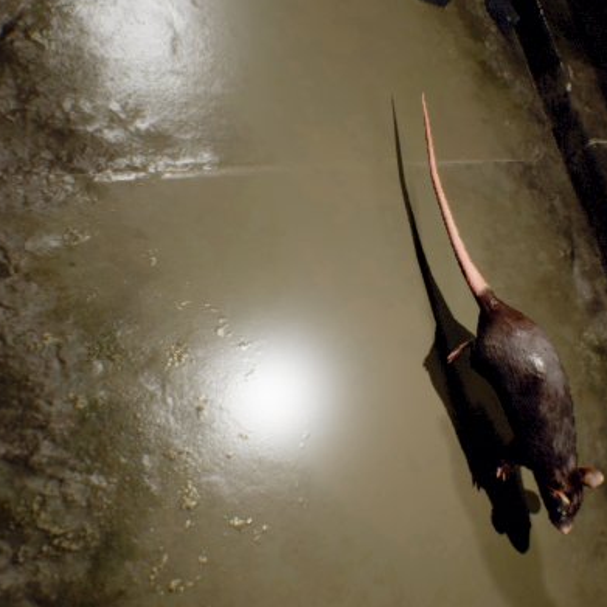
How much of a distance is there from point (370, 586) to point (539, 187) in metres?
1.21

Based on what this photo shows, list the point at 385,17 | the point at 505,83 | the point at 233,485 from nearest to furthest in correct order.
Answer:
the point at 233,485 → the point at 385,17 → the point at 505,83

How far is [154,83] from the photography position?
1156 millimetres

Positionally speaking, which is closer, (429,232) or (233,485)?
(233,485)

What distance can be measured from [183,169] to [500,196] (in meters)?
0.91

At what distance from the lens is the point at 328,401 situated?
1108 mm

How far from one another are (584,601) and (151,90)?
1.58 meters

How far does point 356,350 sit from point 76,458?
1.88ft

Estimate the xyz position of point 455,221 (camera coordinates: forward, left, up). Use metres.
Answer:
(1.34, -0.43, 0.24)

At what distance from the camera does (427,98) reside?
1423 mm

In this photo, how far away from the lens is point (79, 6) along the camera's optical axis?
114 cm

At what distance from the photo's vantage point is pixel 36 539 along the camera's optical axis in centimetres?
91

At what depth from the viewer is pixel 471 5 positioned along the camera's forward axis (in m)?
1.60

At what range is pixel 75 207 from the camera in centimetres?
104

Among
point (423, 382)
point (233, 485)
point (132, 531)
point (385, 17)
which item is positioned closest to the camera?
point (132, 531)

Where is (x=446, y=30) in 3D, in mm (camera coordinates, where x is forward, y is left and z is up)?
(1526, -475, 909)

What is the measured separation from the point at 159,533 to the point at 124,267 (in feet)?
1.62

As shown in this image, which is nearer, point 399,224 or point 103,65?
point 103,65

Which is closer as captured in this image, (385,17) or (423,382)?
(423,382)

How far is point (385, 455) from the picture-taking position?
112 cm

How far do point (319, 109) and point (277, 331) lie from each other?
608 millimetres

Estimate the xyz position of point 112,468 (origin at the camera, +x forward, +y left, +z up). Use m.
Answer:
(0.96, 0.33, -0.28)

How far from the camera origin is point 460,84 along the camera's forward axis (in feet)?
4.87
